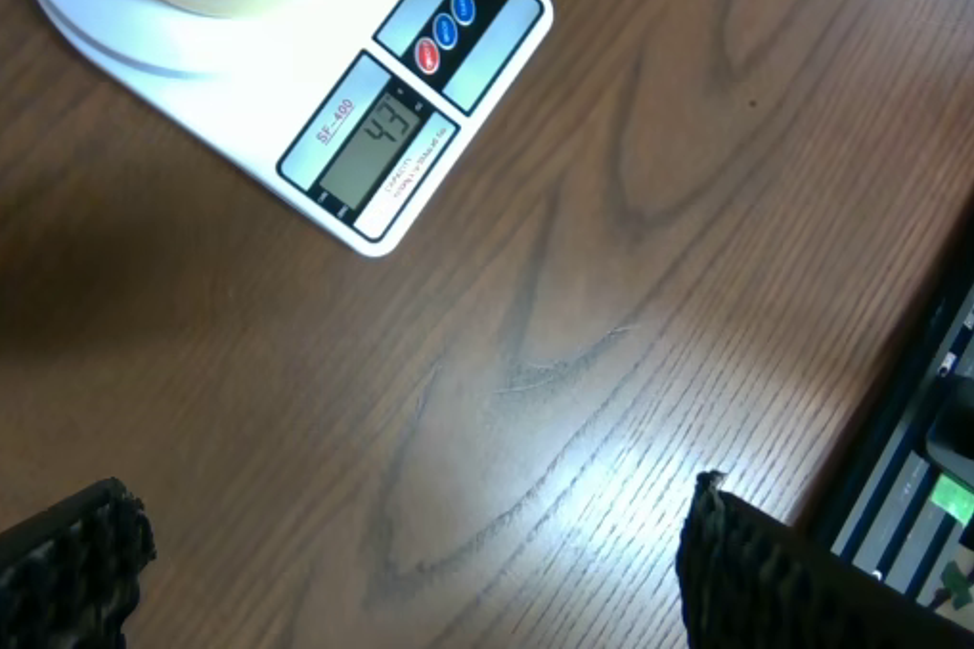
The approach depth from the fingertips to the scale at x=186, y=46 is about 8 inches.
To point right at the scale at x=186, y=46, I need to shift 4 inches to the left and 2 inches up.
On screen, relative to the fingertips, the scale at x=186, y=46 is higher.
